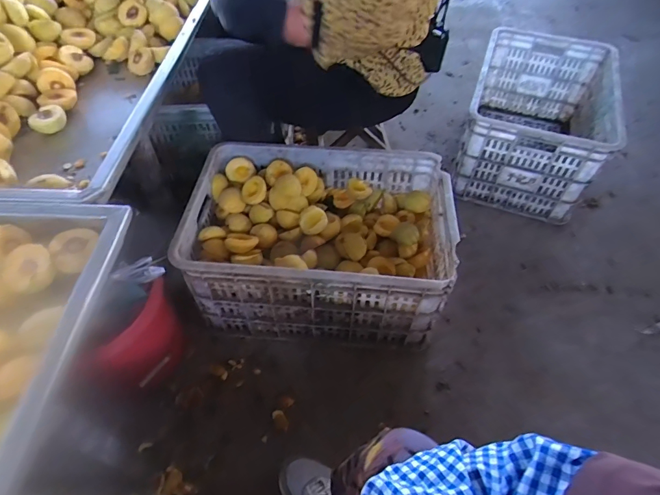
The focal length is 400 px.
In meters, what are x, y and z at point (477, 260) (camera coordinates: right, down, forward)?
(0.397, 0.034, 1.091)

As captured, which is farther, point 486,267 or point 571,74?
point 571,74

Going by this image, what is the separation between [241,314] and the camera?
0.832 m

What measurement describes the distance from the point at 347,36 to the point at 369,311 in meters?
0.530

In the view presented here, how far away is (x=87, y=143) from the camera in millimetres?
764

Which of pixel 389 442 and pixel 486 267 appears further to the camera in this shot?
pixel 486 267

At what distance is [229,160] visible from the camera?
0.942 m

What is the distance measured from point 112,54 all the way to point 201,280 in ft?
1.808

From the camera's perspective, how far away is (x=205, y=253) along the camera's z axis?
2.614ft

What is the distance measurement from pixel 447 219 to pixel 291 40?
1.533 feet

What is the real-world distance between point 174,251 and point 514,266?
0.897m

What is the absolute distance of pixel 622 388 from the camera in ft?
3.129

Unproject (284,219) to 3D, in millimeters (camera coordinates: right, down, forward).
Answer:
(-98, -61, 873)

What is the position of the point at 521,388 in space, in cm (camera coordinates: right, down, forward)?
(46.9, 34.5, 98.6)

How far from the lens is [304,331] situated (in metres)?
0.893

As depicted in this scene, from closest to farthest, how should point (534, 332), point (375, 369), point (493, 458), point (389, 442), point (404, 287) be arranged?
1. point (493, 458)
2. point (389, 442)
3. point (404, 287)
4. point (375, 369)
5. point (534, 332)

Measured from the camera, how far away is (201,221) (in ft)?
2.823

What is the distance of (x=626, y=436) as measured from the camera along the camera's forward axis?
96.8 centimetres

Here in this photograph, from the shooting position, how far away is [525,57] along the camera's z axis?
137.8cm

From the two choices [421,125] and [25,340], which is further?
[421,125]

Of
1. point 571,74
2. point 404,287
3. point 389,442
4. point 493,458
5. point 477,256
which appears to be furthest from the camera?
point 571,74

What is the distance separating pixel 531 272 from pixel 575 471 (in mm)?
962

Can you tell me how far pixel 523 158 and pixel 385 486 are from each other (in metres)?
1.010
